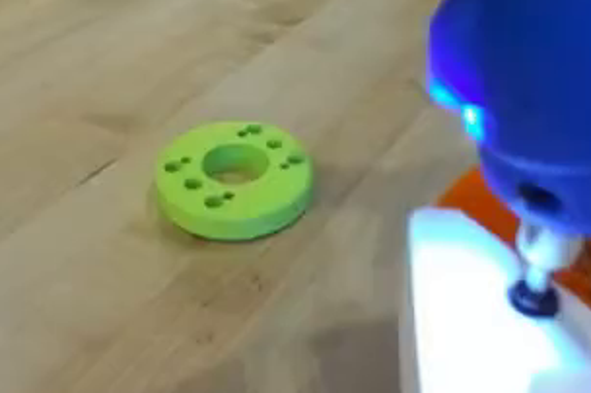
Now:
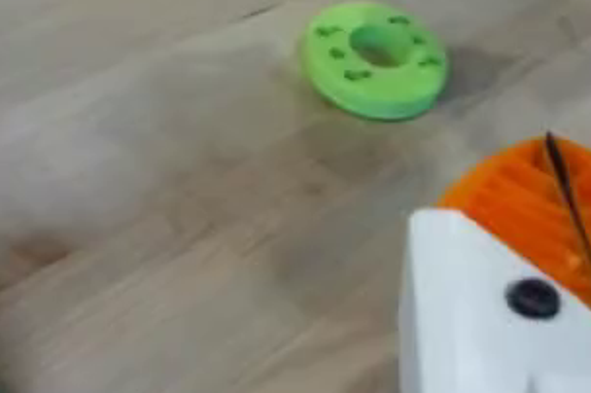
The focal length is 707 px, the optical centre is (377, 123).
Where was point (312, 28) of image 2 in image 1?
[160, 167]
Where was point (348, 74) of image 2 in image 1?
[210, 202]
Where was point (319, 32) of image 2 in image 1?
[168, 168]
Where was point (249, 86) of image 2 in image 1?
[107, 250]
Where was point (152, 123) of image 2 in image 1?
[3, 328]
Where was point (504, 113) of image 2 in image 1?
[382, 189]
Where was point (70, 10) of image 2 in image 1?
out of view
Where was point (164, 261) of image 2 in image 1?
out of view
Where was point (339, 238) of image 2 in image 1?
[246, 380]
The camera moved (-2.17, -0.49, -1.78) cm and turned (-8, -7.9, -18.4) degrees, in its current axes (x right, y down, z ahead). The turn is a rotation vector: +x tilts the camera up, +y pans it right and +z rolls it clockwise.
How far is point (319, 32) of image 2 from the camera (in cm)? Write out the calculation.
In image 1: (168, 168)
Lens distortion: small
With the camera's turn undone = (168, 168) rotated by (8, 7.9, 18.4) degrees = (280, 19)
Disparity in x = 280 − 319 = -39 px
Pixels from centre = 280 − 377 = -97 px
Depth = (focal length × move right − pixels from centre × move ahead) ÷ disparity = (707 × (-2.17) − (-97) × (-1.78)) ÷ (-39) = (-1534.19 − 172.66) ÷ (-39) = -1706.85 ÷ (-39) = 43.8 cm
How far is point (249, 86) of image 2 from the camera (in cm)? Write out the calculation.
In image 1: (107, 250)
Lens distortion: small
With the camera's turn undone = (107, 250) rotated by (8, 7.9, 18.4) degrees = (205, 77)
Disparity in x = 205 − 249 = -44 px
Pixels from centre = 205 − 377 = -172 px
Depth = (focal length × move right − pixels from centre × move ahead) ÷ disparity = (707 × (-2.17) − (-172) × (-1.78)) ÷ (-44) = (-1534.19 − 306.16) ÷ (-44) = -1840.35 ÷ (-44) = 41.8 cm
